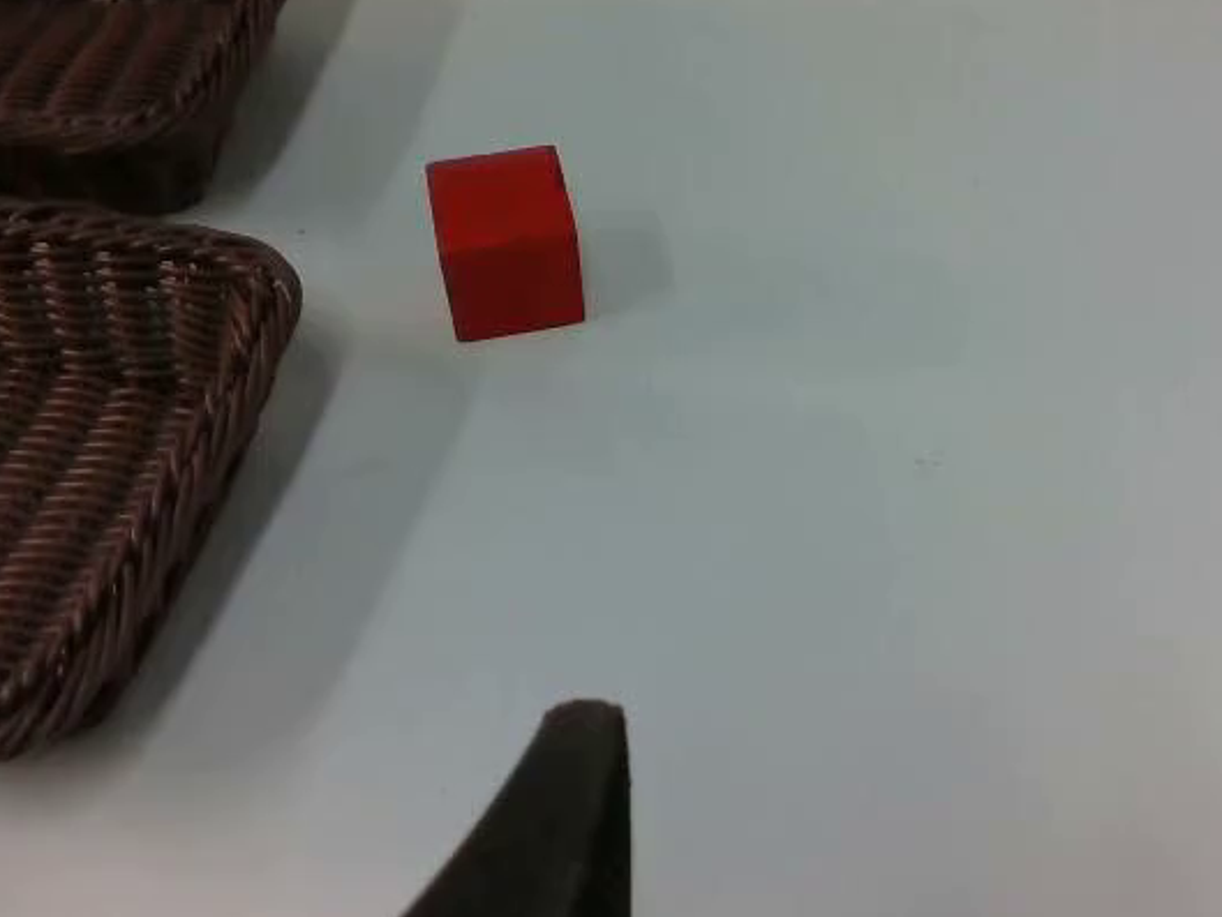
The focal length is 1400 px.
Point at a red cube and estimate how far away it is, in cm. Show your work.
Pixel: (509, 241)
Endpoints: (492, 154), (522, 334)
Apparent size = sqrt((522 - 492)^2 + (334 - 154)^2) = 182 px
Actual size: about 6.7 cm
Distance = focal length * actual size / apparent size = 1400 * 6.7 / 182 = 51.5 cm
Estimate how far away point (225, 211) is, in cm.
57.8
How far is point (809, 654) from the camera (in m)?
0.436
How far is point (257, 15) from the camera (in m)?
0.560
